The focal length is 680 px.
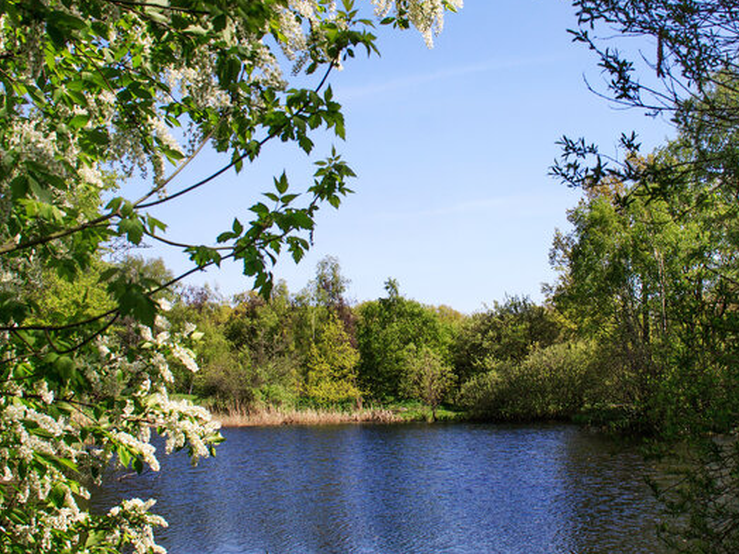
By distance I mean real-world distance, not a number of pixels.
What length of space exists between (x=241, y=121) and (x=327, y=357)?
150 feet

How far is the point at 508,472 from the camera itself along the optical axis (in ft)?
62.7

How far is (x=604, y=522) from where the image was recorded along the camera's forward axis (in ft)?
41.1

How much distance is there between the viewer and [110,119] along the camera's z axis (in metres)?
3.30

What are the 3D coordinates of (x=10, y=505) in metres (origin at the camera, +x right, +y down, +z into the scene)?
(-1.62, 1.04, 3.27)

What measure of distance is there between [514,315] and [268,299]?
136 feet

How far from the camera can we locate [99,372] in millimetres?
3041

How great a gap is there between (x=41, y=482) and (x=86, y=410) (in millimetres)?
347

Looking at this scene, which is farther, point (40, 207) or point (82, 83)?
point (82, 83)

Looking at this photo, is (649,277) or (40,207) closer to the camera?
(40,207)

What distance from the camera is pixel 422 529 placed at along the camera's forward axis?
542 inches

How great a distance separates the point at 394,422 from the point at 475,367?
701cm

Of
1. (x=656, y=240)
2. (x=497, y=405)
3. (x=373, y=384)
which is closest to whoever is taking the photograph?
(x=656, y=240)

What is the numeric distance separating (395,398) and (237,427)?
510 inches

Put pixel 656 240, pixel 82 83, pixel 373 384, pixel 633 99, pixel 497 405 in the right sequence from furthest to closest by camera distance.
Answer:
pixel 373 384
pixel 497 405
pixel 656 240
pixel 633 99
pixel 82 83

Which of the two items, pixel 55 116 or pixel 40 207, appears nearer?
pixel 40 207

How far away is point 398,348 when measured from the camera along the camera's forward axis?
4857 cm

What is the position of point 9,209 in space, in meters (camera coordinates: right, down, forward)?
(-1.10, -0.21, 2.22)

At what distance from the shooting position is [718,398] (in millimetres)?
5216

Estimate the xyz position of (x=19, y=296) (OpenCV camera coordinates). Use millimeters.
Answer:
(-1442, 82, 2983)

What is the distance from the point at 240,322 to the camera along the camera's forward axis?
5672 centimetres

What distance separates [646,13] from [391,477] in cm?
1752

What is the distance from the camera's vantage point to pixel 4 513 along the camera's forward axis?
9.86 ft
